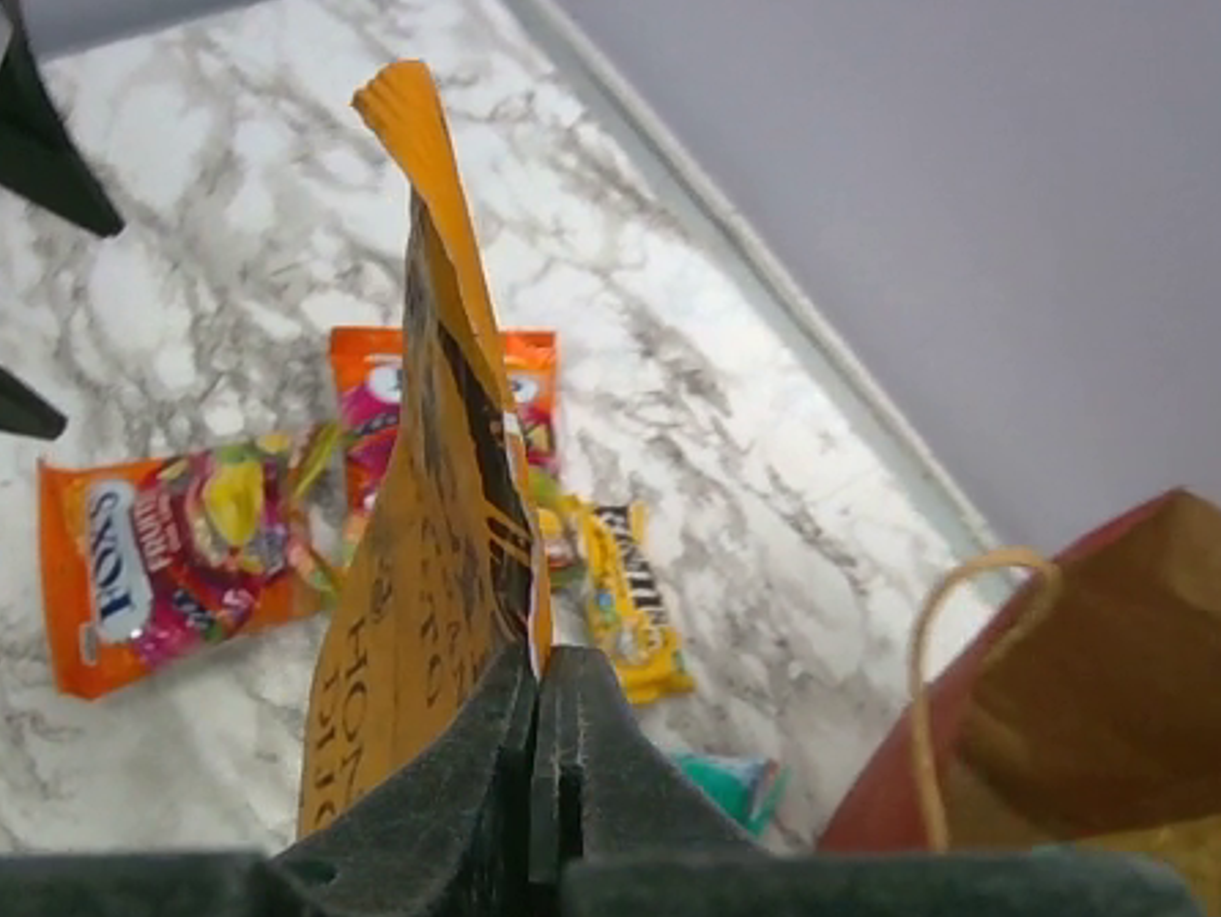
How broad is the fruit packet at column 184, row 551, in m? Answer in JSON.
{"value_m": 0.138}

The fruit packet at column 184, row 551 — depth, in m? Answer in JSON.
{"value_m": 0.526}

